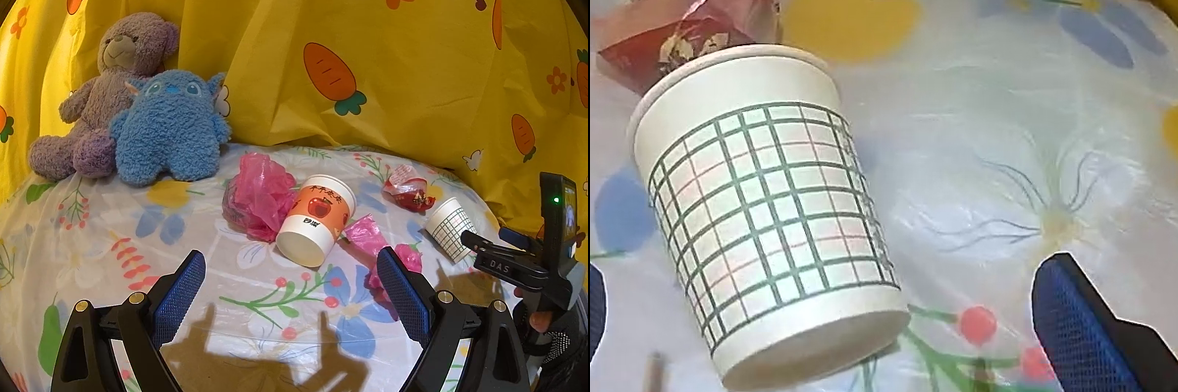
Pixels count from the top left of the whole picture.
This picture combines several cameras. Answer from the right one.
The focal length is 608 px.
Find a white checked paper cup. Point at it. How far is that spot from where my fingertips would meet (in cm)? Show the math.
Where the fingertips would meet: at (818, 278), depth ≈ 12.9 cm
White checked paper cup: at (771, 215), depth ≈ 14.1 cm
Forward = object depth - fingertip depth = 14.1 - 12.9 = 1.2 cm
Right of the fingertips ≈ -1.1 cm
Down from the fingertips ≈ -1.2 cm
Total distance = √(forward² + right² + down²) = √(1.2² + (-1.1)² + (-1.2)²) = 2.0 cm
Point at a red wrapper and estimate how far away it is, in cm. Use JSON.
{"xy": [687, 33], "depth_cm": 22.0}
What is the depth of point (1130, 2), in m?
0.293
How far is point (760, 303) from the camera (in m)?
0.133
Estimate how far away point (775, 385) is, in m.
0.157
